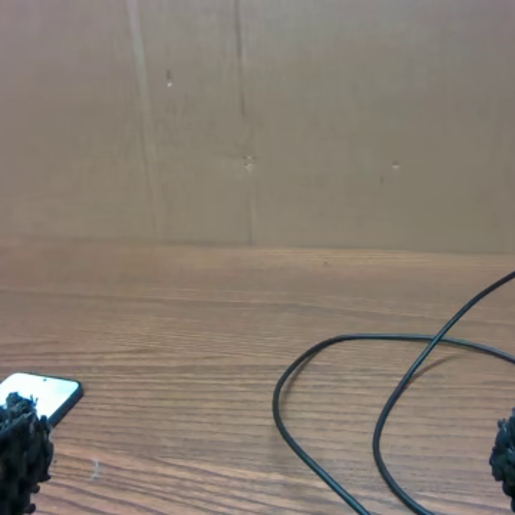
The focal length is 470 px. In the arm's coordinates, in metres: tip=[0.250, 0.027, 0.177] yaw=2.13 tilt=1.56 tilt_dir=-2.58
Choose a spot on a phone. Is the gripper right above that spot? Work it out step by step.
Phone: pixel (56, 392)
Going straight down, the gripper lands: below the picture
Error right in the picture ≈ -0.195 m
Error up in the picture ≈ 0.221 m
Picture right, in the arm's axes = (cos(yaw), sin(yaw)) = (cos(2.13), sin(2.13)) = (-0.531, 0.848)
Picture up, in the arm's axes = (-sin(yaw), cos(yaw)) = (-0.848, -0.531)
Move = error right · picture right + error up · picture up = -0.195 · (-0.531, 0.848) + 0.221 · (-0.848, -0.531) = (-0.084, -0.283) m
Target = tip + move = (0.250, 0.027) + (-0.084, -0.283) = (0.166, -0.256) m
Length of the move = √((-0.084)² + (-0.283)²) = 0.295 m
Lined up (within 0.02 m)? 0.295 ≥ 0.02, so no
